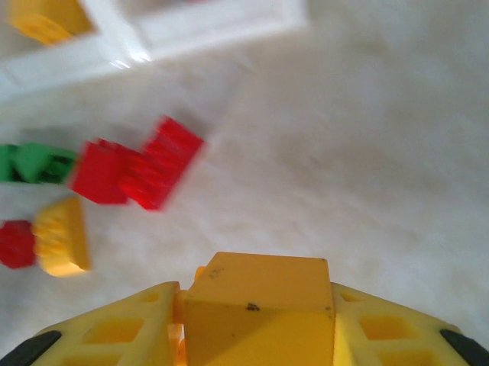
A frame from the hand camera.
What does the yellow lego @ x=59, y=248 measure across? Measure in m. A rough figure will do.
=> 0.04
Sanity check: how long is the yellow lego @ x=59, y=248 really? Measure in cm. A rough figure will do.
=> 6
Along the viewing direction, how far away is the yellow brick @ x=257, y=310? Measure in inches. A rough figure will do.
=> 3
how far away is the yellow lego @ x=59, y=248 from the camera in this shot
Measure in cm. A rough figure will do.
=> 23
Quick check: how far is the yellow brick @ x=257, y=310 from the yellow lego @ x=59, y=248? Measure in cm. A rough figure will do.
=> 22
